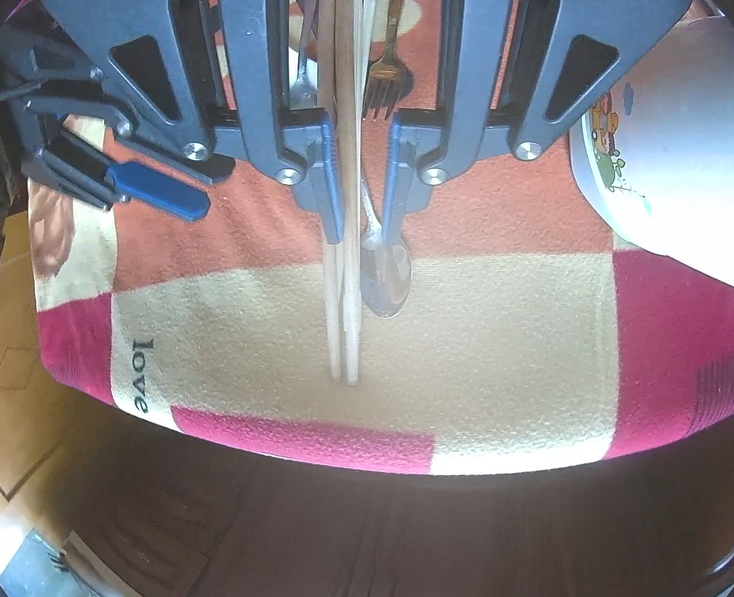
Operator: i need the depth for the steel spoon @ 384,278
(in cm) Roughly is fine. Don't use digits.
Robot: fourteen centimetres
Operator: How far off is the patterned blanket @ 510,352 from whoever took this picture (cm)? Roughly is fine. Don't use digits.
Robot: thirteen centimetres
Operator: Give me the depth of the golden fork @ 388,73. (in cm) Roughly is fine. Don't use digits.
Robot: twelve centimetres
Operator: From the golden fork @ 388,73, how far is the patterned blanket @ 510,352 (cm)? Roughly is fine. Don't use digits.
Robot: fourteen centimetres
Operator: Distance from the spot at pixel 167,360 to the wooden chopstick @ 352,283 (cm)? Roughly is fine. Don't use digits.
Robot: fourteen centimetres
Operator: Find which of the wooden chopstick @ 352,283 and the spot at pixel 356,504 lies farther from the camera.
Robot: the spot at pixel 356,504
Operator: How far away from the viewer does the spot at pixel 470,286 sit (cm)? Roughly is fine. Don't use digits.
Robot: fourteen centimetres
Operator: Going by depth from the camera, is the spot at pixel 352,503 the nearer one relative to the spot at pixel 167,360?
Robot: nope
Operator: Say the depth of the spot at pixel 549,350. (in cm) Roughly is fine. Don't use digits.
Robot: twelve centimetres
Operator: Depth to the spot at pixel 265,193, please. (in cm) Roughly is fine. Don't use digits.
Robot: fifteen centimetres
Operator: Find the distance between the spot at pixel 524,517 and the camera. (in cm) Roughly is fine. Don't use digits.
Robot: fifty-eight centimetres
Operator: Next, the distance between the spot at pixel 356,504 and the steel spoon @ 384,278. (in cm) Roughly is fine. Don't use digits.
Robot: eighty centimetres
